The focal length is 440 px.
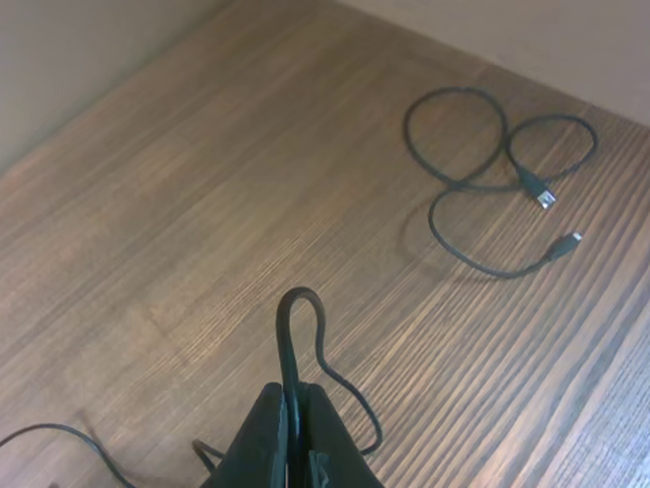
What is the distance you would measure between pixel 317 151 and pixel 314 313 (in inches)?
7.65

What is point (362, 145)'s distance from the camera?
499mm

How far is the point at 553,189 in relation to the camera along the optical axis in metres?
0.450

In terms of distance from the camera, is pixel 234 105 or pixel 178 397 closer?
pixel 178 397

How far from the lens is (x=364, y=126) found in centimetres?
51.2

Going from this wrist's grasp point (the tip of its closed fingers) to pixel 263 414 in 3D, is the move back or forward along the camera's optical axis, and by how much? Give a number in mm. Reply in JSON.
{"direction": "back", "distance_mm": 19}

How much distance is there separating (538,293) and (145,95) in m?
0.528

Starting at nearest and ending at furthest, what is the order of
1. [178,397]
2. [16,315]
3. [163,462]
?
[163,462] → [178,397] → [16,315]

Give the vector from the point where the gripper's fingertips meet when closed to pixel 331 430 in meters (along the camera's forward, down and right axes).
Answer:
(-0.024, -0.005, 0.008)

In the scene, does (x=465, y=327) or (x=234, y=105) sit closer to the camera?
(x=465, y=327)

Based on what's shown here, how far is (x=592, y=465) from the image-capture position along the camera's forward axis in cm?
33.5

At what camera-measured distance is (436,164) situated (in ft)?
1.565

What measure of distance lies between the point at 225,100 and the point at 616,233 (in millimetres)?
455

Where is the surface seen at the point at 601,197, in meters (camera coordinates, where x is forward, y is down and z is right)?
(0.442, -0.045, 0.267)

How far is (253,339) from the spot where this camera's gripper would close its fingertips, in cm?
31.5

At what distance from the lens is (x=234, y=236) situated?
0.456 metres

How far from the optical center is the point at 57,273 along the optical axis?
45.4 cm

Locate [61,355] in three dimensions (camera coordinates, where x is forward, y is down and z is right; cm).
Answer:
(40.8, 10.9, -25.6)

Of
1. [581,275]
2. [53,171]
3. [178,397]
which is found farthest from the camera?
[53,171]

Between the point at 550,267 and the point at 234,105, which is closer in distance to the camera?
the point at 550,267

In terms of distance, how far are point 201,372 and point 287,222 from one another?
17.0 centimetres

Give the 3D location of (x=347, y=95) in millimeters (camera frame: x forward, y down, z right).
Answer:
(540, -181, 26)

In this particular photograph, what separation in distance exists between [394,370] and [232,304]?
0.162m

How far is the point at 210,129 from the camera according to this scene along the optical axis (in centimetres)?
53.5

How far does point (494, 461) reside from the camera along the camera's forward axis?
1.115 ft

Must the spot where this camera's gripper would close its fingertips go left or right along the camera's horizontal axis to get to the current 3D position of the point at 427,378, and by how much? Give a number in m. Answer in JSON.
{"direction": "right", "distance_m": 0.091}

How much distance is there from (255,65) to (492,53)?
0.297 meters
